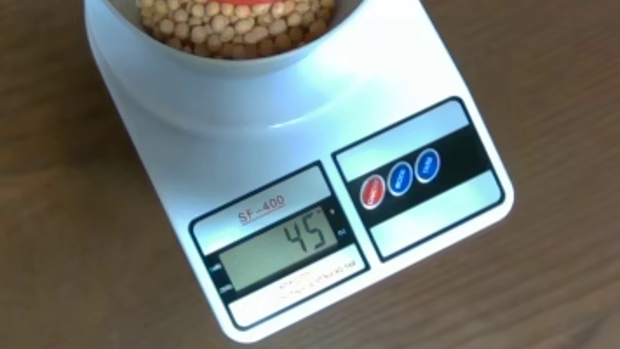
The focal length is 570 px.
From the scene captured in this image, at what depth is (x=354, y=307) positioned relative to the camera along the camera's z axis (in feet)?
0.892

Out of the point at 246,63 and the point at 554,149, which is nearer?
the point at 246,63

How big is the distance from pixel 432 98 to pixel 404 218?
0.058 metres

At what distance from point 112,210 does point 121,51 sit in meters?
0.075

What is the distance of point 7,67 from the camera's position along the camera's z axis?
0.275 m

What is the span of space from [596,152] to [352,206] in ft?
0.436

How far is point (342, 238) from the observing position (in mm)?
261

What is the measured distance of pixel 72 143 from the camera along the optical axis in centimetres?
27.1

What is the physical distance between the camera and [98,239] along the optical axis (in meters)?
0.262

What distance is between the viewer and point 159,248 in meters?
0.265

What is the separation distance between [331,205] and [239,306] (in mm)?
62

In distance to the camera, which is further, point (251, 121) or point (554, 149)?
point (554, 149)

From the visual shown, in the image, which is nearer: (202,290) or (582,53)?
(202,290)

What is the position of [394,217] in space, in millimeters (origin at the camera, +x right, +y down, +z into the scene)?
(38, 20, 266)

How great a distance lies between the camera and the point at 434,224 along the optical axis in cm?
26.9

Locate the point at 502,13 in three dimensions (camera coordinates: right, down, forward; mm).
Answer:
(98, -83, 314)

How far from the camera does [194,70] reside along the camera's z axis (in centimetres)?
23.3

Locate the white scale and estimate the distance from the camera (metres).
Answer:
[289, 168], 0.260 metres
